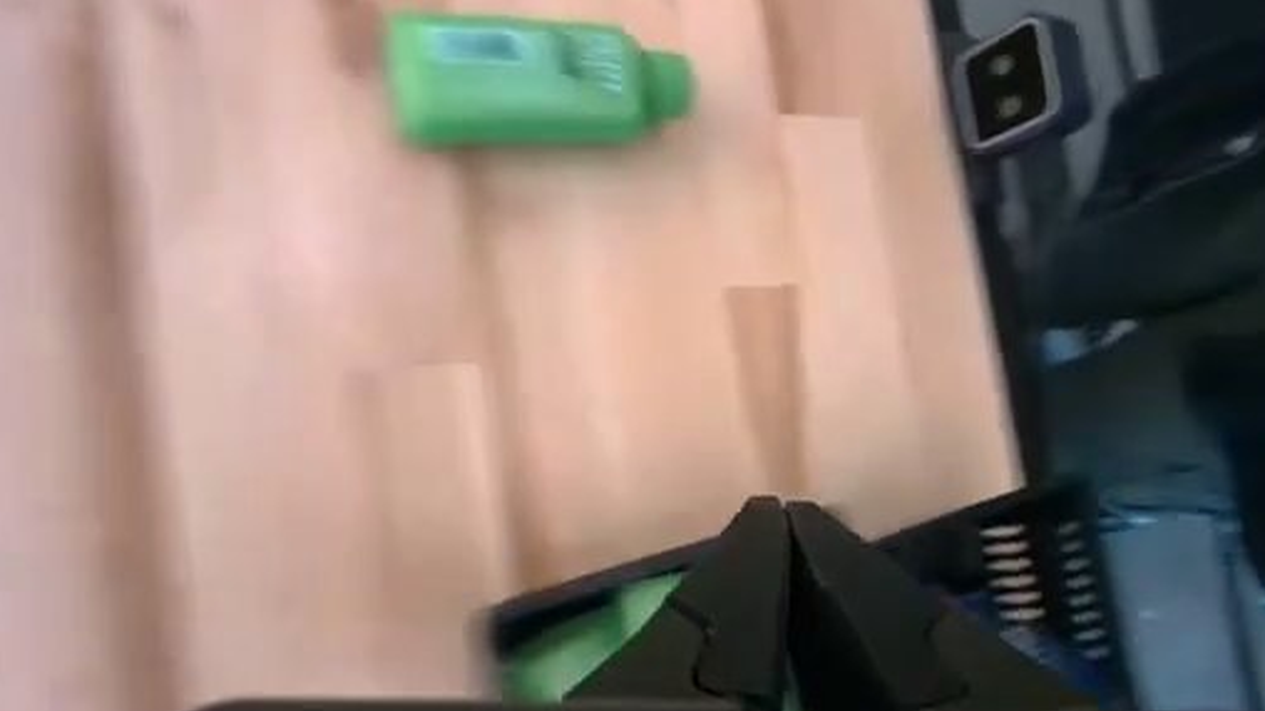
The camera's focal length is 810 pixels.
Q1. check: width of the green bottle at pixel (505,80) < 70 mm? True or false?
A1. True

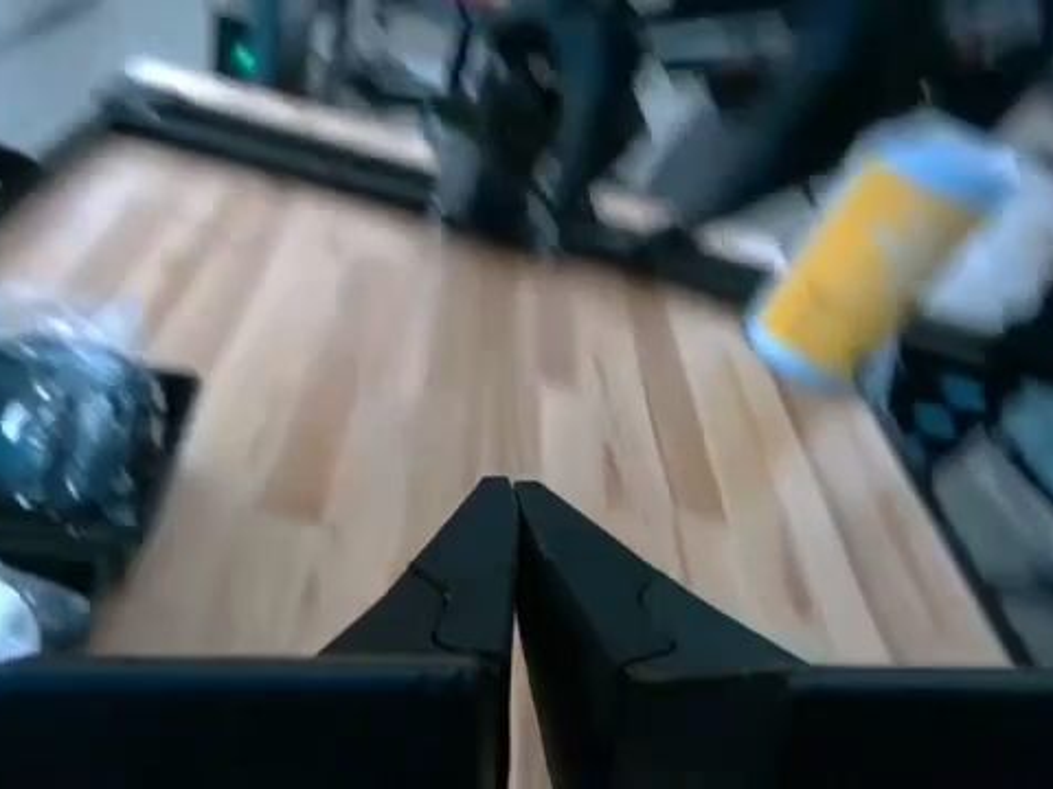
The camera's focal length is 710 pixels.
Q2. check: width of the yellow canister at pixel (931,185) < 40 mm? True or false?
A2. False

